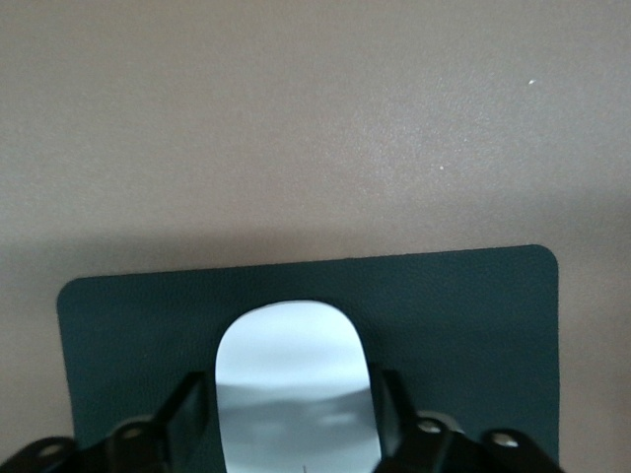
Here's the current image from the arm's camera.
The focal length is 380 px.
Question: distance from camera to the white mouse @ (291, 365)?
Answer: 14.6 cm

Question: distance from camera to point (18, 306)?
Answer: 15.0 cm

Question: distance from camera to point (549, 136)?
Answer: 15.3 cm

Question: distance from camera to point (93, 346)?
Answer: 15.3 cm

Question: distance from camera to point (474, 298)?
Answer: 15.8 cm

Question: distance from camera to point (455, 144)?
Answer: 15.1 cm

